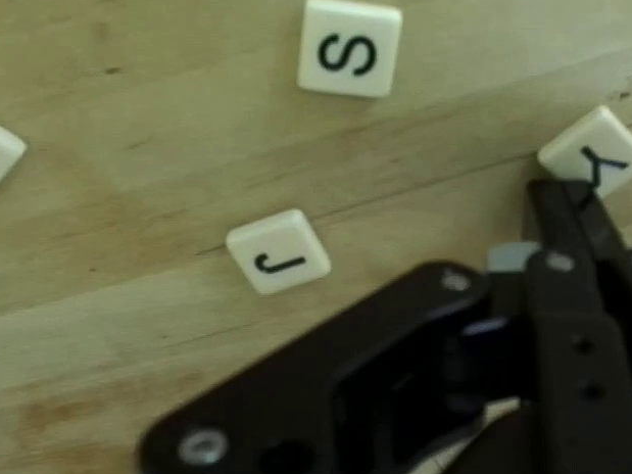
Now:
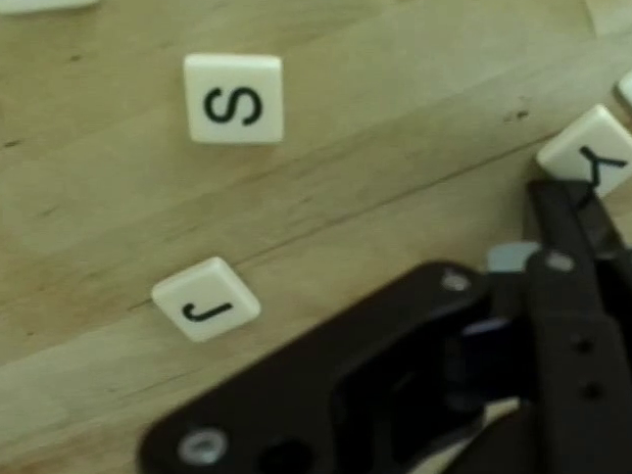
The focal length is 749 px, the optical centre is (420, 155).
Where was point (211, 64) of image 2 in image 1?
[334, 10]
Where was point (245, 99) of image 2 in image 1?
[360, 49]
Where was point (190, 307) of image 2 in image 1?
[263, 258]
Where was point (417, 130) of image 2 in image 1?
[519, 100]
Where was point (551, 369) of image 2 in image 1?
on the gripper
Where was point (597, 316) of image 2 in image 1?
on the gripper
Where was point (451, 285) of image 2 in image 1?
on the gripper
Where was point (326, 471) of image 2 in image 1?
on the gripper
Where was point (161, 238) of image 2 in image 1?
[245, 184]
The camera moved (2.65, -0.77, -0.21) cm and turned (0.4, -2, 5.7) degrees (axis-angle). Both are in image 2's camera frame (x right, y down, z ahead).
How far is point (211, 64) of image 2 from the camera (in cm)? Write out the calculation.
In image 1: (334, 10)
Lens distortion: small
Corrected for the turn = (334, 10) rotated by (-0.4, 2, -5.7) degrees = (347, 24)
Shift in x = 347 - 211 = 136 px
Pixels from centre = 347 - 420 = -73 px
Depth = (focal length * move right - pixels from centre * move ahead) / shift = (749 * 2.65 - (-73) * (-0.21)) / 136 = (1984.85 - 15.33) / 136 = 1969.52 / 136 = 14.5 cm
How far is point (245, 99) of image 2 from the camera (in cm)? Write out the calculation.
In image 1: (360, 49)
Lens distortion: small
Corrected for the turn = (360, 49) rotated by (-0.4, 2, -5.7) degrees = (376, 60)
Shift in x = 376 - 245 = 131 px
Pixels from centre = 376 - 420 = -44 px
Depth = (focal length * move right - pixels from centre * move ahead) / shift = (749 * 2.65 - (-44) * (-0.21)) / 131 = (1984.85 - 9.24) / 131 = 1975.61 / 131 = 15.1 cm
